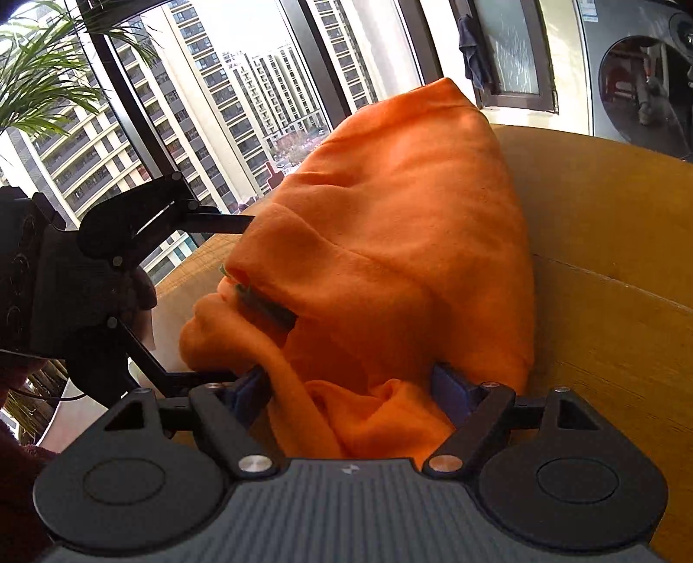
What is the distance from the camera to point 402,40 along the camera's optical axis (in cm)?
128.6

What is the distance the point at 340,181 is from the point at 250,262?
0.111 metres

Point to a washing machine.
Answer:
(641, 87)

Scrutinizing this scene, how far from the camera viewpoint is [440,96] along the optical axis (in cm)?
26.3

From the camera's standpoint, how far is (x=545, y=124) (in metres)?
1.177

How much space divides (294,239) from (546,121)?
62.13 inches

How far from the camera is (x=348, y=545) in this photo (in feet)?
0.127

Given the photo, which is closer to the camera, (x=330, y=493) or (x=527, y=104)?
(x=330, y=493)

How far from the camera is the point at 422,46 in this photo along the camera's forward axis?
125.8 centimetres

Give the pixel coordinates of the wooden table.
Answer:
[606,260]

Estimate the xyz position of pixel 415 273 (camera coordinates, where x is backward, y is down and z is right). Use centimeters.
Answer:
(-16.0, -1.1, 3.2)

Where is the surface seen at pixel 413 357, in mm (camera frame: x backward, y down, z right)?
(-154, 31, 31)

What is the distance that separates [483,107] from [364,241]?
5.397 ft

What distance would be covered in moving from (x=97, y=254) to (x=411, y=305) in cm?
19.2

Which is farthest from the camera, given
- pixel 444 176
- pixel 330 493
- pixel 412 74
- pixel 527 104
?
pixel 412 74

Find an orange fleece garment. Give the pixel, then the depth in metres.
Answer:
[412,217], 0.192 metres

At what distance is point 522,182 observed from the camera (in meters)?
0.271

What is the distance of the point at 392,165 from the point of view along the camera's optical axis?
244mm

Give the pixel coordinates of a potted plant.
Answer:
[39, 74]

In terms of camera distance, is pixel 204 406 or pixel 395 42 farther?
pixel 395 42

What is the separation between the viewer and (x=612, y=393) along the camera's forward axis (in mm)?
124
